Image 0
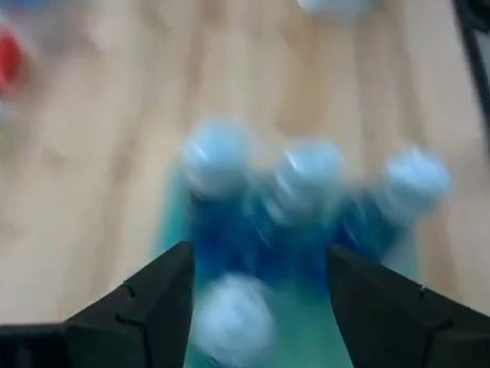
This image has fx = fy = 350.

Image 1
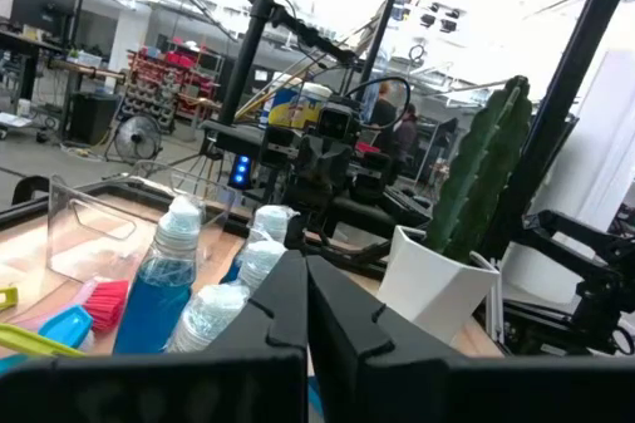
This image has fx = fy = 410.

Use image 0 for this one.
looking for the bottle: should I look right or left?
right
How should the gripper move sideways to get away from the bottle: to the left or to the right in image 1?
right
